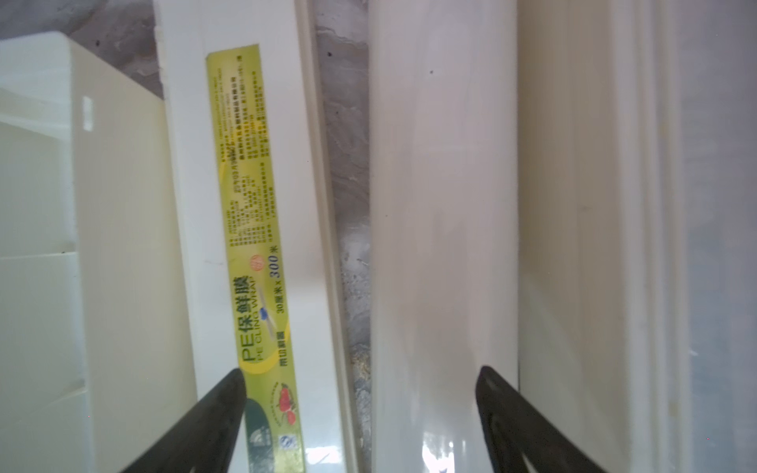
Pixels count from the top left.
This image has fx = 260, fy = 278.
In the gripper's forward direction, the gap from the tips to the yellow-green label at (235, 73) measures 93 mm.
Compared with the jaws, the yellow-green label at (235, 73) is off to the left.
